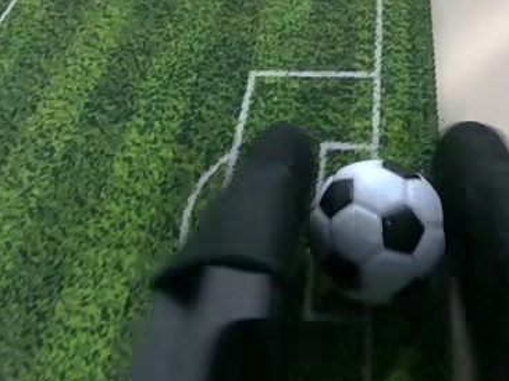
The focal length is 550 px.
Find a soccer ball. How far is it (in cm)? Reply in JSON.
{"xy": [377, 230], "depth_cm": 8.0}
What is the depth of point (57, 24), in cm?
15.6
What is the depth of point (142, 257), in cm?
10.3
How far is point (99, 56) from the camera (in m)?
0.145
